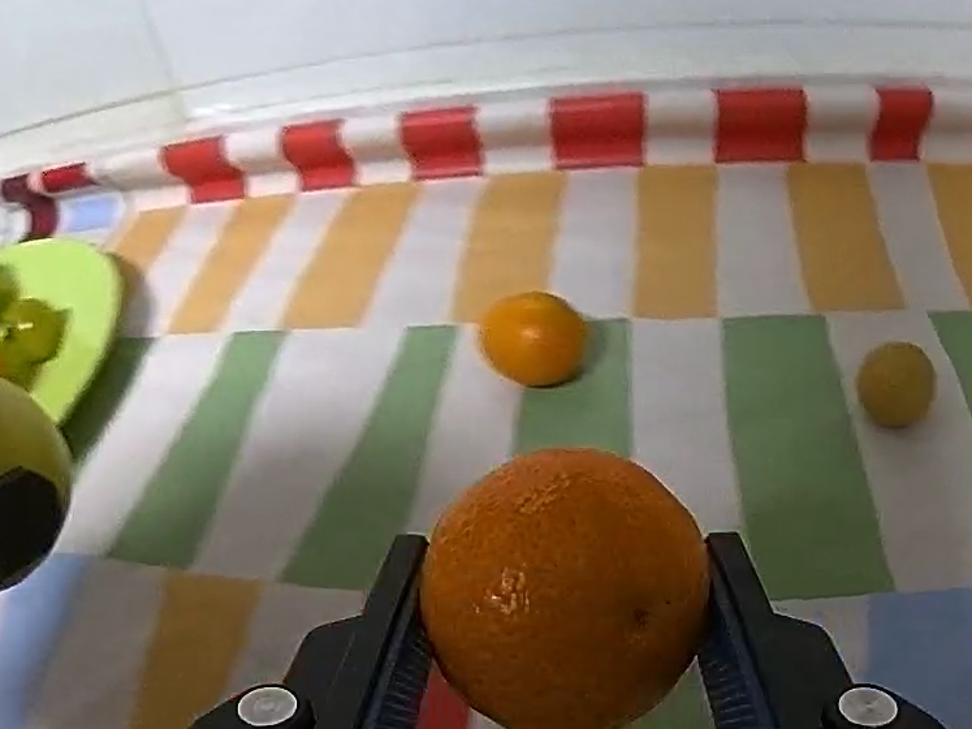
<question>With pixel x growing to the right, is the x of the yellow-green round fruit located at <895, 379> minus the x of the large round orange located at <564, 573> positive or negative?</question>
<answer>positive</answer>
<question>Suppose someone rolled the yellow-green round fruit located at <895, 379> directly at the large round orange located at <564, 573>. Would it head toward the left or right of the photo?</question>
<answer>left</answer>
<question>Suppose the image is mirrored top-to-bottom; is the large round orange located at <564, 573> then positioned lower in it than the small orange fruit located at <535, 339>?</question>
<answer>no</answer>
